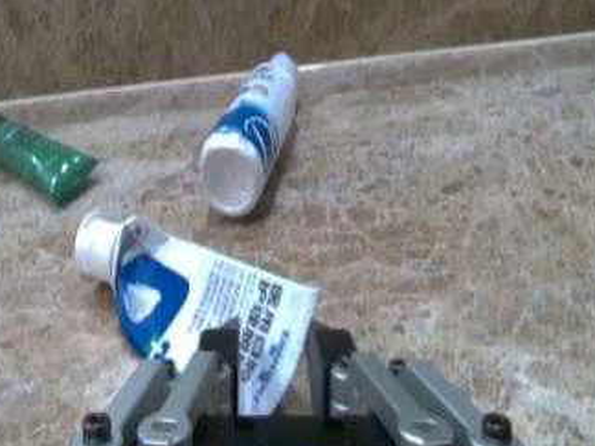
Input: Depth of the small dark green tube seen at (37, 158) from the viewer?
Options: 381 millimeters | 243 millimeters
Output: 381 millimeters
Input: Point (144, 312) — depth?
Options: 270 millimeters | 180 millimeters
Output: 270 millimeters
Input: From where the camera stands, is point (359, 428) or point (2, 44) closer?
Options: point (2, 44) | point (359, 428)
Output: point (359, 428)
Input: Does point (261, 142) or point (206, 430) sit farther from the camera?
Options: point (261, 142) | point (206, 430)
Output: point (261, 142)
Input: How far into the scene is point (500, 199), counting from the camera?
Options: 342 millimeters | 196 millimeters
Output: 342 millimeters
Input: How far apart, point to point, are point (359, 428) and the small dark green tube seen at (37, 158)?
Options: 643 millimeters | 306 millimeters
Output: 306 millimeters
